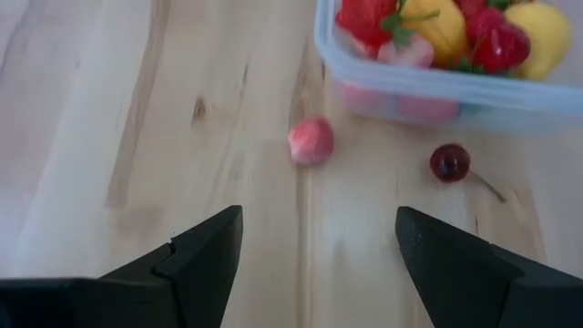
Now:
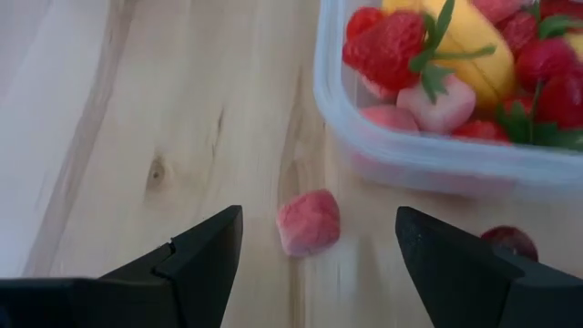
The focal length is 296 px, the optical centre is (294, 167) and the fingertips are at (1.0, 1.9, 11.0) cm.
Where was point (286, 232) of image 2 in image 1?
[295, 144]
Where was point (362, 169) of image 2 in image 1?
[351, 105]
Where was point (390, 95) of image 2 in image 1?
[373, 51]
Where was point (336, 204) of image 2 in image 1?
[331, 128]
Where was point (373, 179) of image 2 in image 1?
[360, 114]
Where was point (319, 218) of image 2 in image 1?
[318, 132]
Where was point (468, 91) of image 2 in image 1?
[428, 46]
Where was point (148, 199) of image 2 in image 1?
[195, 127]
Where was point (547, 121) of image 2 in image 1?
[480, 65]
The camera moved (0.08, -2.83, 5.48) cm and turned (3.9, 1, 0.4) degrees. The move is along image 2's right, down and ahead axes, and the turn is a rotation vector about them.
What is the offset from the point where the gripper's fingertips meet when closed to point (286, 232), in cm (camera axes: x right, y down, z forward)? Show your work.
Same point in image 1: (295, 144)
Lens distortion: small
With the camera's turn undone = (295, 144) rotated by (-3.9, -1, -0.4) degrees = (290, 164)
Parallax in y = 164 - 232 = -68 px
Pixels from centre = 164 - 167 = -3 px
Depth = (focal length × move down - pixels from centre × move ahead) / parallax = (296 × (-2.83) - (-3) × 5.48) / (-68) = (-837.68 - (-16.44)) / (-68) = -821.24 / (-68) = 12.1 cm
Right of the camera = (x - centre x) × depth / focal length = (286 - 294) × 12.1 / 296 = -0.3 cm
Down from the camera = (y - centre y) × depth / focal length = (232 - 167) × 12.1 / 296 = 2.7 cm
Offset = (right, down, depth) - fingertips = (-0.3, 2.7, 12.1) - (1.0, 1.9, 11.0) = (-1.3, 0.8, 1.1) cm
Would closing now pinch that exact spot? maybe
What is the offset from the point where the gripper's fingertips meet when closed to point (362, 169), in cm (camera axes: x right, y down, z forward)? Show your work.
Same point in image 1: (351, 105)
Lens distortion: small
With the camera's turn undone = (351, 105) rotated by (-3.9, -1, -0.4) degrees = (345, 126)
Parallax in y = 126 - 169 = -43 px
Pixels from centre = 126 - 167 = -41 px
Depth = (focal length × move down - pixels from centre × move ahead) / parallax = (296 × (-2.83) - (-41) × 5.48) / (-43) = (-837.68 - (-224.68)) / (-43) = -613 / (-43) = 14.3 cm
Right of the camera = (x - centre x) × depth / focal length = (362 - 294) × 14.3 / 296 = 3.3 cm
Down from the camera = (y - centre y) × depth / focal length = (169 - 167) × 14.3 / 296 = 0.1 cm
Offset = (right, down, depth) - fingertips = (3.3, 0.1, 14.3) - (1.0, 1.9, 11.0) = (2.3, -1.8, 3.3) cm
Would closing now pinch that exact spot? no
